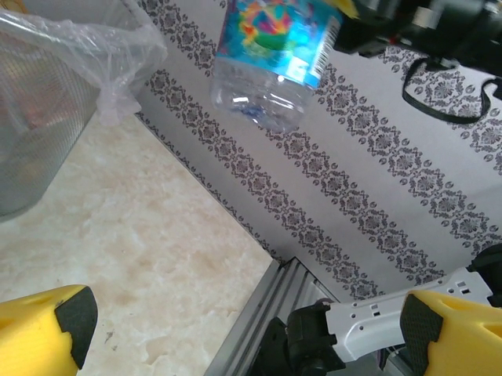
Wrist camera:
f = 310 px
Input: Which way should you move, and how far in each direction, so you point directly at the bin @ (x=39, y=117)? (in cm)
Output: Left by 18.5 centimeters, then up by 1.1 centimeters.
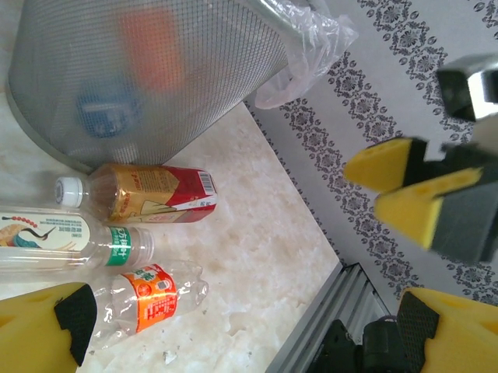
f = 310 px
Input: Which way should you move, and how far in each direction, so you point directly at the orange-labelled bottle @ (x=148, y=300)? (in cm)
Output: Left by 9.1 centimeters, then down by 14.5 centimeters.
